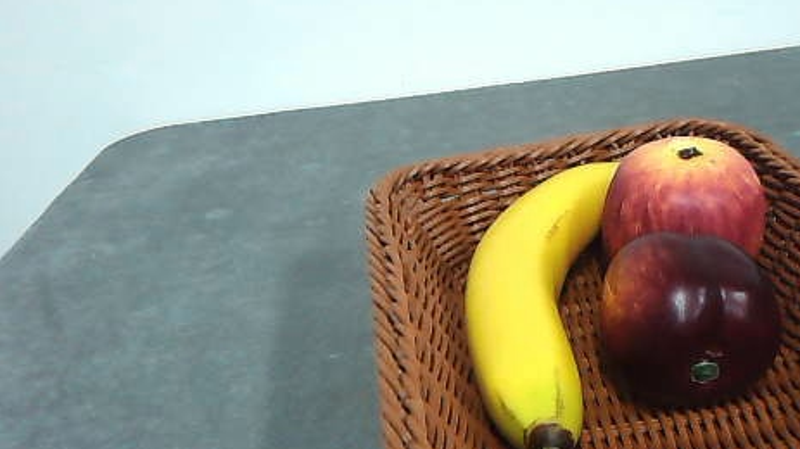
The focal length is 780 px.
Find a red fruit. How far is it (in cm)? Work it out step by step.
Pixel: (693, 327)
Opposite edges: (602, 319), (780, 319)
Size in the image = 780 - 602 = 178 px
Real size ≈ 6.2 cm
Depth = focal length × real size / size in the image = 780 × 6.2 / 178 = 27.2 cm
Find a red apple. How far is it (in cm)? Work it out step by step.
Pixel: (678, 183)
Opposite edges: (608, 198), (765, 194)
Size in the image = √((765 - 608)² + (198 - 194)²) = 157 px
Real size ≈ 6.4 cm
Depth = focal length × real size / size in the image = 780 × 6.4 / 157 = 31.8 cm
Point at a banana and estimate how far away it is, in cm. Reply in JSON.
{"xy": [524, 361], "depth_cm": 26.8}
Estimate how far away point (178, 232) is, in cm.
49.6
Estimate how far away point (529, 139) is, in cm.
58.7
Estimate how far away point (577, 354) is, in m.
0.333
